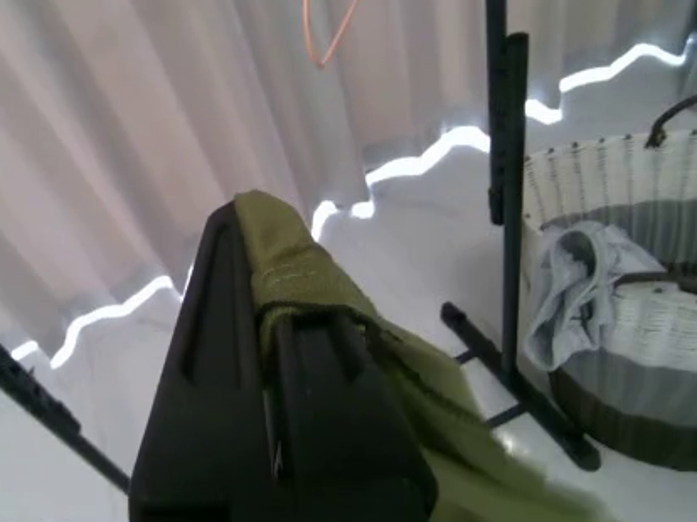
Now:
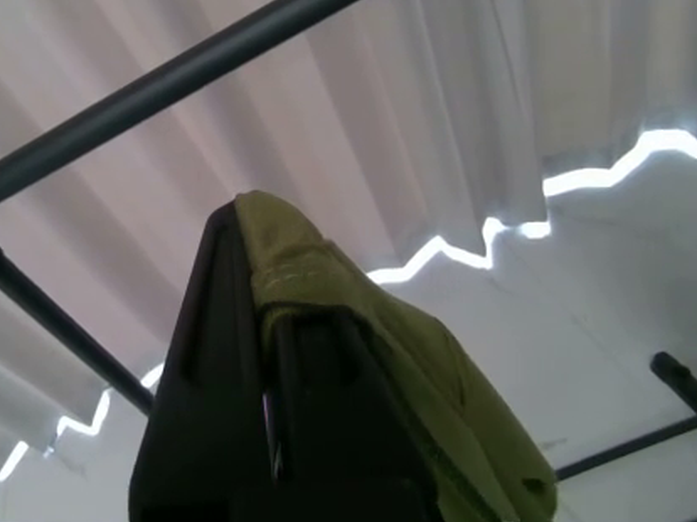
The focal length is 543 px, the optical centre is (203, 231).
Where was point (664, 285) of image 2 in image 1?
[455, 250]
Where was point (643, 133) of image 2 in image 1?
[445, 129]
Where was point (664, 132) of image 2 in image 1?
[460, 129]
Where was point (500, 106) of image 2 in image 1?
[318, 92]
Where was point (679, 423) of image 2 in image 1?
[460, 356]
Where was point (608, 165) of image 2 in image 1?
[418, 155]
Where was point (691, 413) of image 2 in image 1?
[465, 348]
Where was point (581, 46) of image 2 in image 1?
[381, 43]
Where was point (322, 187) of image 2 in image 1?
[166, 163]
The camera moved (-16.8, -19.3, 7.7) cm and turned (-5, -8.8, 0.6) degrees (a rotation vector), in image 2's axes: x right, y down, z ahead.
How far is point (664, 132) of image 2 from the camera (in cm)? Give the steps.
In image 1: (460, 129)
Lens distortion: small
With the camera's turn undone = (460, 129) rotated by (5, 8.8, -0.6) degrees = (577, 63)
Shift in x = 577 - 664 = -87 px
Pixels from centre = 577 - 203 = 374 px
Depth = (focal length * move right - pixels from centre * move ahead) / shift = (543 * (-16.8) - 374 * 7.7) / (-87) = (-9122.4 - 2879.8) / (-87) = -12002.2 / (-87) = 138.0 cm
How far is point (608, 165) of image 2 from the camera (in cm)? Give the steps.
In image 1: (418, 155)
Lens distortion: small
With the camera's turn undone = (418, 155) rotated by (5, 8.8, -0.6) degrees = (525, 95)
Shift in x = 525 - 608 = -83 px
Pixels from centre = 525 - 203 = 322 px
Depth = (focal length * move right - pixels from centre * move ahead) / shift = (543 * (-16.8) - 322 * 7.7) / (-83) = (-9122.4 - 2479.4) / (-83) = -11601.8 / (-83) = 139.8 cm
